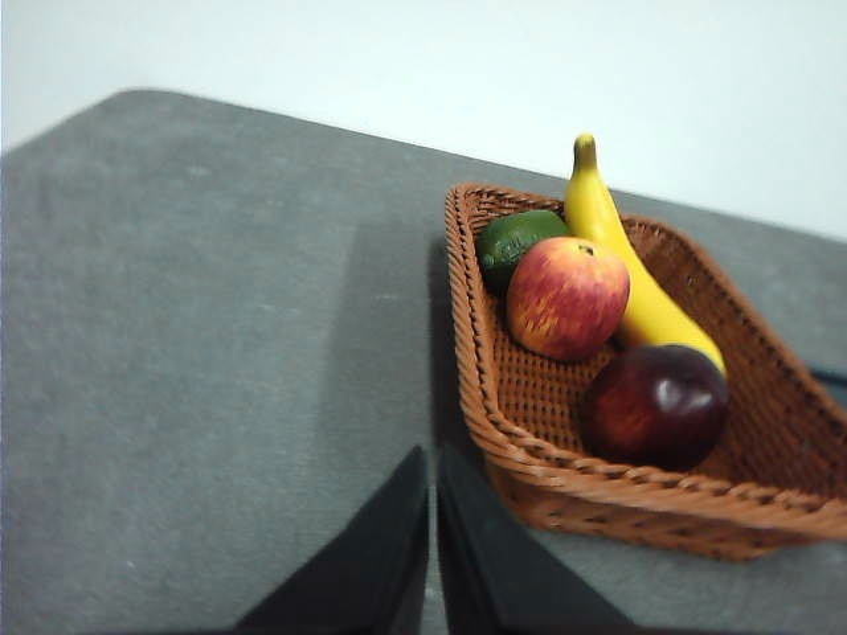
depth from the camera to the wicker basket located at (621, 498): 21.8 centimeters.
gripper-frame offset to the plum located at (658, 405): 9.8 centimeters to the right, 5.9 centimeters down, 13.2 centimeters forward.
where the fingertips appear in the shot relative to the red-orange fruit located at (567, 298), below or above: Below.
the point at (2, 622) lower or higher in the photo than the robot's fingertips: Lower.
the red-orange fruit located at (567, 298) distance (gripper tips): 22.5 centimeters.
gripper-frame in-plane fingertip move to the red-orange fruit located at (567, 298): 7.3 centimeters to the right, 3.5 centimeters down.
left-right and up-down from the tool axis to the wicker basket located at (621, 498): 6.7 centimeters to the right, 6.6 centimeters down.
